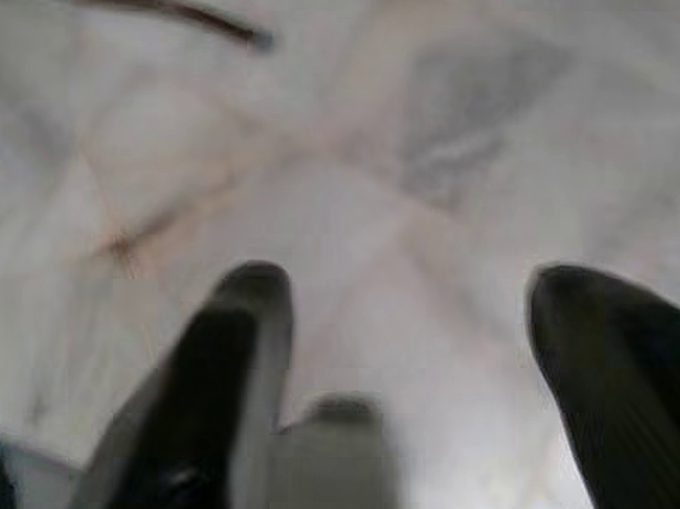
### Now determine: the spot at pixel x=511, y=469 or the spot at pixel x=23, y=140, which is farther from the camera?
The spot at pixel x=23, y=140

### Let me know the depth of the spot at pixel x=479, y=105. Round it.
27 inches

### Depth to the spot at pixel x=159, y=109, please. Round it.
30 inches

### Estimate depth: the spot at pixel x=483, y=35. Round it.
29 inches

